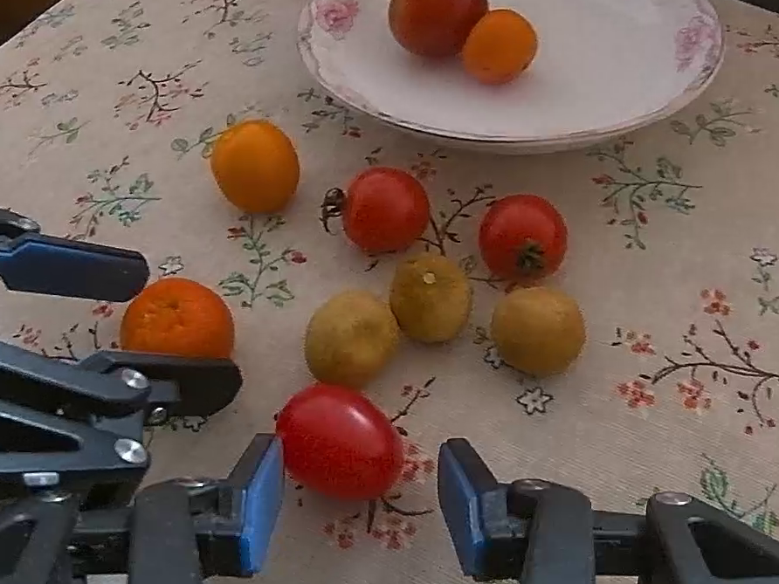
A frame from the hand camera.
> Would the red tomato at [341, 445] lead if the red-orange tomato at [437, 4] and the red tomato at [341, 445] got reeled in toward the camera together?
Yes.
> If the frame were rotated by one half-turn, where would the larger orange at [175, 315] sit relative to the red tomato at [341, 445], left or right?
Right.
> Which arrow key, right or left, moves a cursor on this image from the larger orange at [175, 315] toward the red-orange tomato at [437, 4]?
Right.
